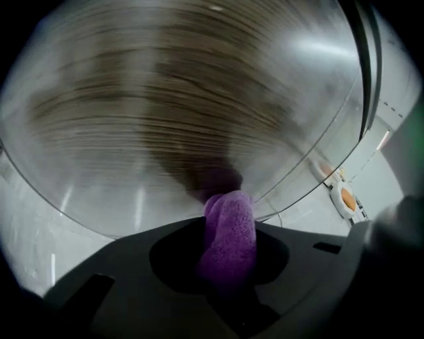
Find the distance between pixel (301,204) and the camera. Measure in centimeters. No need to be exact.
It's roughly 87 centimeters from the lens.
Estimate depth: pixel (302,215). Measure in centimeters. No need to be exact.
76 centimeters or so.
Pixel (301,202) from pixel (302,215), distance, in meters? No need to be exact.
approx 0.21 meters
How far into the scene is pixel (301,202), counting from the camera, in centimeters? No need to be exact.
Somewhere near 91 centimeters.
